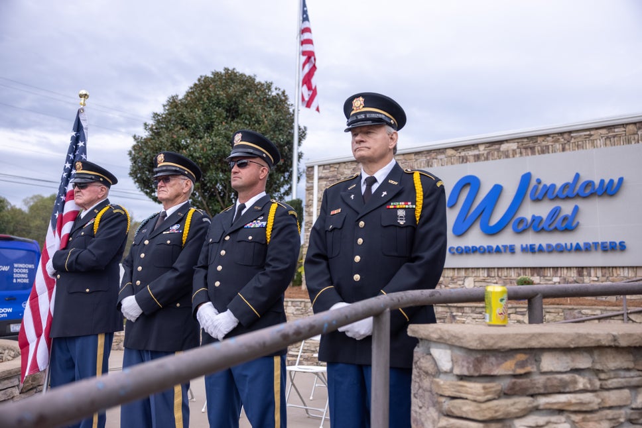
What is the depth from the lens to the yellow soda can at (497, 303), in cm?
226.6
